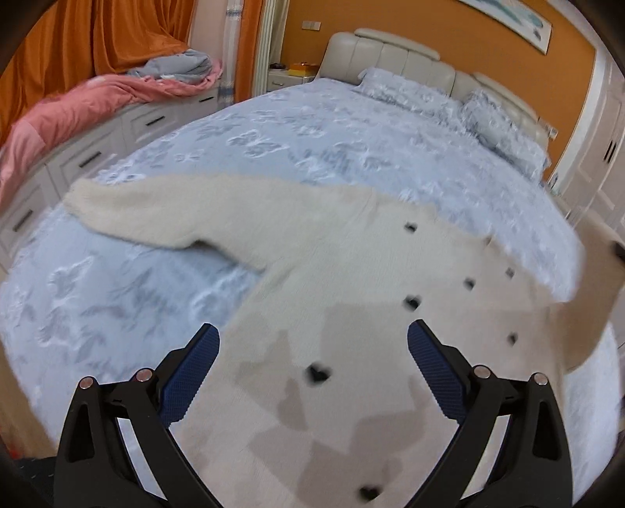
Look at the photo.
The camera sees the spot at (250,362) at a depth of 0.186 m.
In this photo, of the bed near (313,129) and the spot at (474,209), the more distant one is the bed near (313,129).
In this image, the depth of the spot at (130,207) is roughly 0.284 m.
The estimated depth of the spot at (145,301) from the camera is 0.209 m.
The image puts the spot at (437,153) at a depth of 0.690 m.
The spot at (250,362) lies at a distance from the bed near (313,129) of about 0.575 m.
